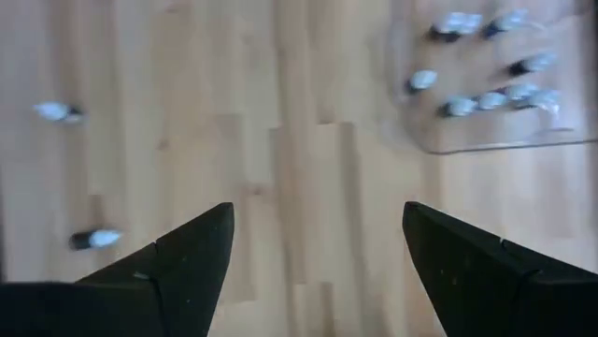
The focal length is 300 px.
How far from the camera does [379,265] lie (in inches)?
14.26

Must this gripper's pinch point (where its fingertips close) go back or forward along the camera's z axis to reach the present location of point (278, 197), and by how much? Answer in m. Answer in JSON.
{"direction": "forward", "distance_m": 0.245}

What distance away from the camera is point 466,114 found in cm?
36.8

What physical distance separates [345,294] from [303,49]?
0.293 metres

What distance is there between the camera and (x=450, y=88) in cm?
36.8

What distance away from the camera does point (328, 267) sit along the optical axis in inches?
14.10

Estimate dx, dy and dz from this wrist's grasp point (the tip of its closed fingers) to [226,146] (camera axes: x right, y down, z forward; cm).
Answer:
(-9.2, -4.1, 24.1)

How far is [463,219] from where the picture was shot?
0.369 metres

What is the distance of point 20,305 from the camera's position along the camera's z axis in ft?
0.113

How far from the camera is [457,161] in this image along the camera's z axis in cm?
36.9

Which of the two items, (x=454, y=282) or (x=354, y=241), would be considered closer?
(x=454, y=282)

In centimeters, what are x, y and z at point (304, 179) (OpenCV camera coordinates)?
(0.8, 1.5, 35.6)

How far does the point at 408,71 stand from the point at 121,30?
1.105 feet

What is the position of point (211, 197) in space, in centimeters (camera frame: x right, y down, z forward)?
(-9.9, 3.5, 35.0)

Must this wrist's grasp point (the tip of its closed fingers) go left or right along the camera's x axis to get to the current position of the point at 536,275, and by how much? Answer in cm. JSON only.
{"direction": "right", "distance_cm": 3.5}

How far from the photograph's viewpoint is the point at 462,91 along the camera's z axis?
14.52 inches

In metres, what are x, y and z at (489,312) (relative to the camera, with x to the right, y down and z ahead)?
(0.043, 0.033, 0.067)

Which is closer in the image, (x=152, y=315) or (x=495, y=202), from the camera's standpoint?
(x=152, y=315)

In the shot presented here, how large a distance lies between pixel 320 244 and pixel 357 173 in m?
0.095

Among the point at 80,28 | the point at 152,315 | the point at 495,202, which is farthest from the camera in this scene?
the point at 495,202

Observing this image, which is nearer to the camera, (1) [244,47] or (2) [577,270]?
(2) [577,270]

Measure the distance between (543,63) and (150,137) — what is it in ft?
1.590

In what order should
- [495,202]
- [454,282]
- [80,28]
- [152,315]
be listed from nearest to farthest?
1. [152,315]
2. [454,282]
3. [80,28]
4. [495,202]

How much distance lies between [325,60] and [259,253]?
0.783ft

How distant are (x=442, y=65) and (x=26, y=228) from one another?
1.695ft

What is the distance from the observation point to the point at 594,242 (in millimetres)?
380

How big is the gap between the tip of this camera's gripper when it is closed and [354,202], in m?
0.259
